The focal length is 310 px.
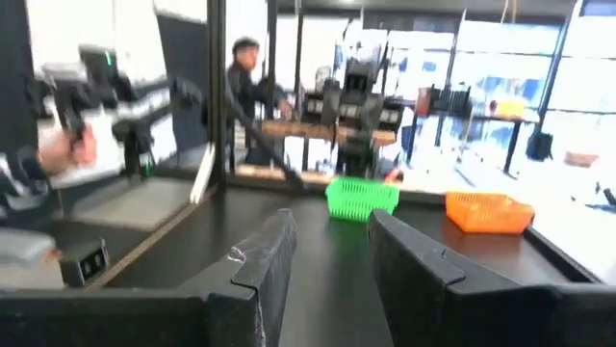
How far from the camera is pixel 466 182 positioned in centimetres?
322.3

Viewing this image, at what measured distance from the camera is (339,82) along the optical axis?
615mm

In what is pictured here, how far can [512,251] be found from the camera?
58.8 centimetres

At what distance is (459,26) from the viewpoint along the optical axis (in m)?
3.346

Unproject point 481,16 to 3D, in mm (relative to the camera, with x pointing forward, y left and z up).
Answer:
(3319, -1865, 1673)

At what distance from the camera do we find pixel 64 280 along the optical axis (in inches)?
15.50

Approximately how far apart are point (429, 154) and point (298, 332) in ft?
11.732

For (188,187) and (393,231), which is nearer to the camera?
(393,231)

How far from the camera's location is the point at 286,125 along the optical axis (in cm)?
188.2

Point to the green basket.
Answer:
(361, 197)

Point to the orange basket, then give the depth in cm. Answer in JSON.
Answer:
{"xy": [490, 212], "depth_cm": 64.2}

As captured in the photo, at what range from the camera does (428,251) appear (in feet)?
0.241

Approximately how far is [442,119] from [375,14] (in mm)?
1344

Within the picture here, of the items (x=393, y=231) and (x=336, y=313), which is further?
(x=336, y=313)

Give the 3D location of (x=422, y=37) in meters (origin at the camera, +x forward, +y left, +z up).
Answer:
(3.430, -1.266, 1.500)

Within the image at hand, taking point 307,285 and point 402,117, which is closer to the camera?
point 307,285

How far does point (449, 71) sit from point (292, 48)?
1.791 m

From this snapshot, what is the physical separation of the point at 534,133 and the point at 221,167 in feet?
13.045

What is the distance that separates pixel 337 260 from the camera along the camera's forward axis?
52.0 centimetres
